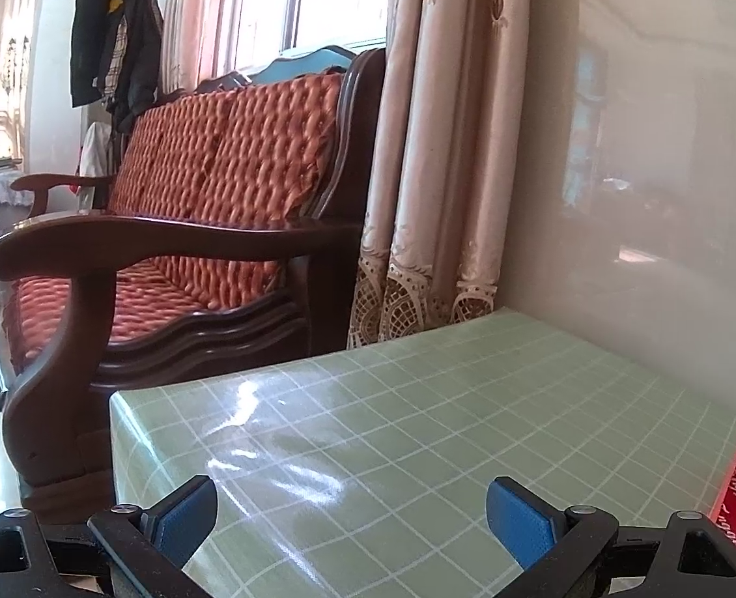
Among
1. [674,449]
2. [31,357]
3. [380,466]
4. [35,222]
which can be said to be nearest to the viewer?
[380,466]

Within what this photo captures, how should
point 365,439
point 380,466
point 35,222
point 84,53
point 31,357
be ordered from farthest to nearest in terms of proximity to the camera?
point 84,53, point 31,357, point 35,222, point 365,439, point 380,466

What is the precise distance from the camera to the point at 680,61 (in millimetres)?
476

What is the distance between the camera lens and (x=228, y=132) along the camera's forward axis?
1.085m

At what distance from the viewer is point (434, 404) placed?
0.384 meters

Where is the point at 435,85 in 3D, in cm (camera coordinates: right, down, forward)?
(9.1, -28.9, 60.7)

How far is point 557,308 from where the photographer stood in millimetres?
658

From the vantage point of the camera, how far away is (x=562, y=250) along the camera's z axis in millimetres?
645

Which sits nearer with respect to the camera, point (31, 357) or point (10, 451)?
point (10, 451)

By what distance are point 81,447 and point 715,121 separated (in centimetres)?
92.6

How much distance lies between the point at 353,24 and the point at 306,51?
0.821 ft

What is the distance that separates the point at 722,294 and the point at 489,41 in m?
0.453

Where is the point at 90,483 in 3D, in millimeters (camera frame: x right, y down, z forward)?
(-398, 251, 576)

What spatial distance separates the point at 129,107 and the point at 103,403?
5.286 ft

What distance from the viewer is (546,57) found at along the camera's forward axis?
2.051 feet

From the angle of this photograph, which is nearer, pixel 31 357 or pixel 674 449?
pixel 674 449

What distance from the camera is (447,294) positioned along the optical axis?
70.6 cm

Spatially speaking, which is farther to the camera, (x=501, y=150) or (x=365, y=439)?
(x=501, y=150)

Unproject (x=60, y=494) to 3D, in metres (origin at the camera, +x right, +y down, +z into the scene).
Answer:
(-0.436, 0.261, 0.546)

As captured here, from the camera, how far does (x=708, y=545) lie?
69 millimetres

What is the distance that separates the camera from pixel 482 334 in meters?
0.551

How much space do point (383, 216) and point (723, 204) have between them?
45.7 cm

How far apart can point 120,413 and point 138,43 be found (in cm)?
197.2
